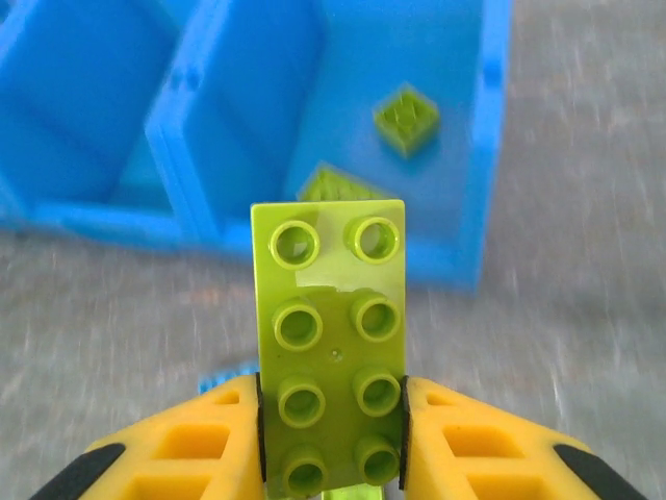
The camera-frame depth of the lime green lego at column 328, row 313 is eighty-two millimetres.
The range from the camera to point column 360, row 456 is eighty-three millimetres.
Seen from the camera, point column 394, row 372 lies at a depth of eighty-six millimetres.
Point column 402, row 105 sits two hundred seventy-two millimetres from the camera.
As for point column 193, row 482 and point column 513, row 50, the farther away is point column 513, row 50.
